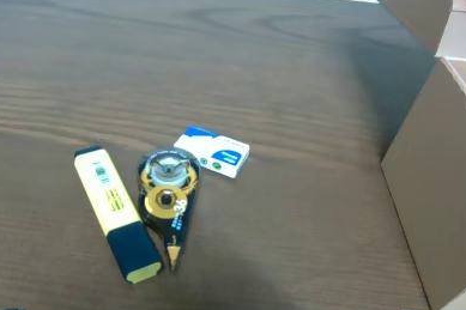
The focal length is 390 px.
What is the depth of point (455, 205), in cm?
22.1
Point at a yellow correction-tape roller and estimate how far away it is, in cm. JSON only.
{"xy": [169, 194], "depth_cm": 27.0}
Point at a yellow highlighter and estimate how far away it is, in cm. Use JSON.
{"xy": [115, 213], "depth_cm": 25.3}
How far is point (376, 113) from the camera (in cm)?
37.6
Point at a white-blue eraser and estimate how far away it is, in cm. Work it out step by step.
Pixel: (213, 152)
Opposite edges: (178, 138), (243, 163)
Apparent size = sqrt((243 - 178)**2 + (163 - 138)**2) = 70 px
Physical size ~ 5.5 cm
Distance from the camera = focal length * physical size / apparent size = 390 * 5.5 / 70 = 30.6 cm
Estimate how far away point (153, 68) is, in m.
0.396
